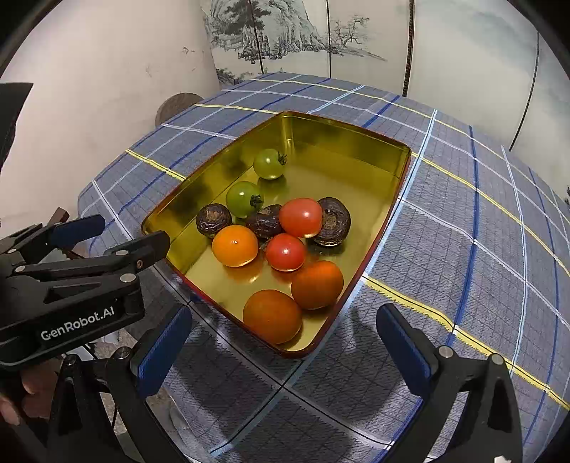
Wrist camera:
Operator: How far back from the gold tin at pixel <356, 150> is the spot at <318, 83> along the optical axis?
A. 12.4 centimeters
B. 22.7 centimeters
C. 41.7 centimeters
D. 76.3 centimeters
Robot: B. 22.7 centimeters
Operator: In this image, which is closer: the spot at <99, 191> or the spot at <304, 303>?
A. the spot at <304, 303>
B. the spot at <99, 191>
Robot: A. the spot at <304, 303>
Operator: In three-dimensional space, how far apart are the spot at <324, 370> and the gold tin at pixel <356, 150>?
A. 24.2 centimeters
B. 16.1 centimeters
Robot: A. 24.2 centimeters
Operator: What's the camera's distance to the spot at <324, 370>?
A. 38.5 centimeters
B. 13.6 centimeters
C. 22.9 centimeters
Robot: B. 13.6 centimeters
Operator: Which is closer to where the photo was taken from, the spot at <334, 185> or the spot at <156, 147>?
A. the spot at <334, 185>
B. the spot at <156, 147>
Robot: A. the spot at <334, 185>
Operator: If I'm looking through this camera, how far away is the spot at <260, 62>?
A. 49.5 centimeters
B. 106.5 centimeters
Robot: B. 106.5 centimeters
